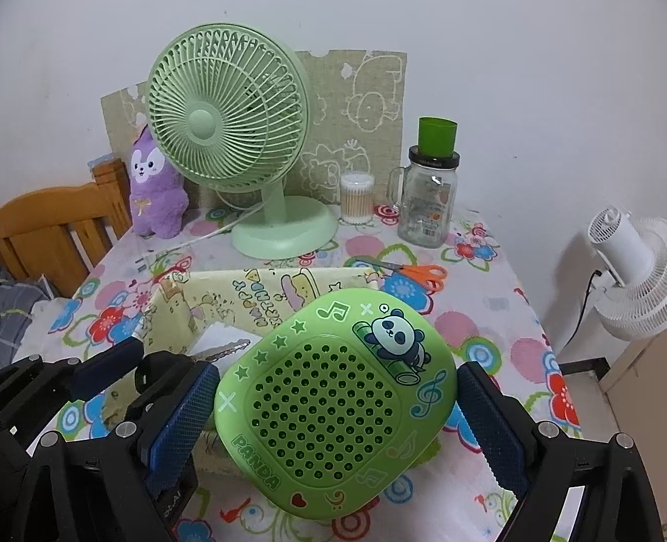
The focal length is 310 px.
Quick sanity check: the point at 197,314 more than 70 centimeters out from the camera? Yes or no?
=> No
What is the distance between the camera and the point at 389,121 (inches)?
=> 18.6 inches
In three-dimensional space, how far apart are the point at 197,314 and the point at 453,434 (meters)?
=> 0.272 meters
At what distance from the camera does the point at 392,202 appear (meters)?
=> 0.563 meters
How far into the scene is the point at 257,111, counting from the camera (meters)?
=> 0.271 meters
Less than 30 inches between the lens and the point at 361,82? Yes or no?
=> Yes
